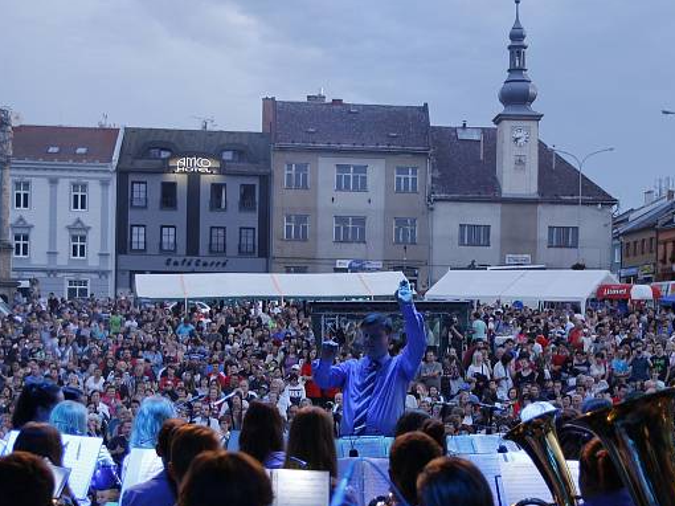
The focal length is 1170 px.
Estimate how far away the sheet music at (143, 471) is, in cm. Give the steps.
Endpoints: (132, 448), (132, 487)
Actual size ≈ 24.1 cm
Size in pixels = 487 − 448 = 39 px
Distance from the camera = focal length × actual size / size in pixels = 1170 × 24.1 / 39 = 723.0 cm
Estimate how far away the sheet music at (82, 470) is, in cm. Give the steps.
Endpoints: (82, 435), (82, 499)
Actual size ≈ 39.2 cm
Size in pixels = 499 − 435 = 64 px
Distance from the camera = focal length × actual size / size in pixels = 1170 × 39.2 / 64 = 716.6 cm
